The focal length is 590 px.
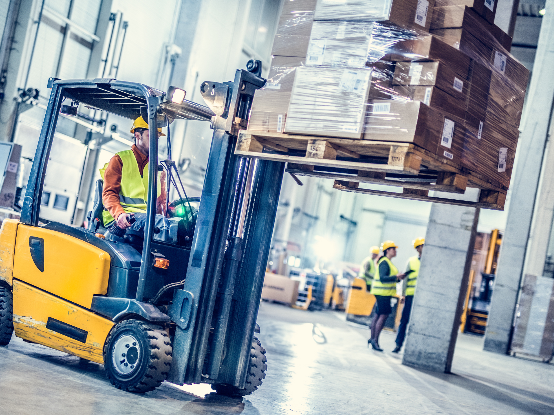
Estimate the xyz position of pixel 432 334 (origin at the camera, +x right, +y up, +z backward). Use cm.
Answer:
(198, -161, -748)

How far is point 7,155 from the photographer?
764 cm

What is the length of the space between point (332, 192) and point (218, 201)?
22.8 meters

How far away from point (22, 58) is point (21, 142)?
1266 millimetres

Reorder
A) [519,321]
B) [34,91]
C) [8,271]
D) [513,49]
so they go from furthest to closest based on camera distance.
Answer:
1. [513,49]
2. [519,321]
3. [34,91]
4. [8,271]

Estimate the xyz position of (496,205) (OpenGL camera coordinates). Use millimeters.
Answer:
(1452, 15, -3889)

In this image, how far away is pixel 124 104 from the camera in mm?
4213

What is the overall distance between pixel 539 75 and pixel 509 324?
5.26 m

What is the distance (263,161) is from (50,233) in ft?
4.87

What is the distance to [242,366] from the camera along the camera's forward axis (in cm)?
369

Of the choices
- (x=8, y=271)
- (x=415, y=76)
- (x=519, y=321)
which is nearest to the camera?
(x=415, y=76)

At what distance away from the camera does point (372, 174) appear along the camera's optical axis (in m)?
3.80

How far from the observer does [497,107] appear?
3.67 metres

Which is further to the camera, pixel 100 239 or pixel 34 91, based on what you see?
pixel 34 91

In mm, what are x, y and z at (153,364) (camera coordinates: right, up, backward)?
(-691, -877, -3274)

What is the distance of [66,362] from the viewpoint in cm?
411

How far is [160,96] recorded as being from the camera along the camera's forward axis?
3.52 meters

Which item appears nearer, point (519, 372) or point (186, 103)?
point (186, 103)

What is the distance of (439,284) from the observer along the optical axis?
7.47 m

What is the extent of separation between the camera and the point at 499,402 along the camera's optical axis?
590 cm

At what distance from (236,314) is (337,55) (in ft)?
5.60

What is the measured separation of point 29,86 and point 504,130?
767 cm

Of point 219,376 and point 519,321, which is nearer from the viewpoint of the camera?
point 219,376
